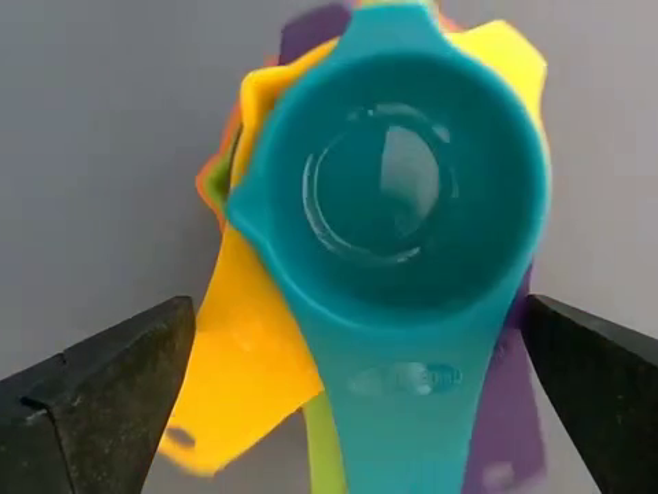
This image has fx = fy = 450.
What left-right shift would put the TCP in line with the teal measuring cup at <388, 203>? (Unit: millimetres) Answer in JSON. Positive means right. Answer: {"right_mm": 4}
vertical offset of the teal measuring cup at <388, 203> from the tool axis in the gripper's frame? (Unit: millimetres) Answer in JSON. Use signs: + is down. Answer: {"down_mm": -28}
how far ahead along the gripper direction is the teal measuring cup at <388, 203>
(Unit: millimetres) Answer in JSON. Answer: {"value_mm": 12}
